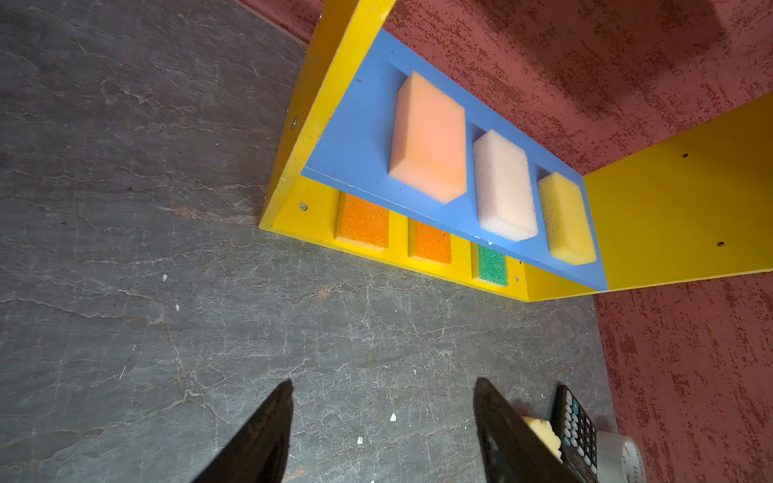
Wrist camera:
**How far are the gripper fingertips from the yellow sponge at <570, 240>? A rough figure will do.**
354 millimetres

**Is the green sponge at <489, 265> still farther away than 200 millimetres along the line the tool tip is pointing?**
Yes

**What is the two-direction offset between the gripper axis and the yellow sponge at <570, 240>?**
Right 244 millimetres and down 69 millimetres

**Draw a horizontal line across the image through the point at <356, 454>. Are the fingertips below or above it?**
Above

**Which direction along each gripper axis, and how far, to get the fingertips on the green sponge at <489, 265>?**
Right 187 millimetres, down 159 millimetres and forward 335 millimetres

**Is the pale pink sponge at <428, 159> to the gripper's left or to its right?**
Right

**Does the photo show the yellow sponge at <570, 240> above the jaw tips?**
Yes

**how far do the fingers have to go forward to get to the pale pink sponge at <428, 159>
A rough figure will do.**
179 millimetres

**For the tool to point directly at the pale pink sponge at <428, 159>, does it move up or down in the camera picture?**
Up

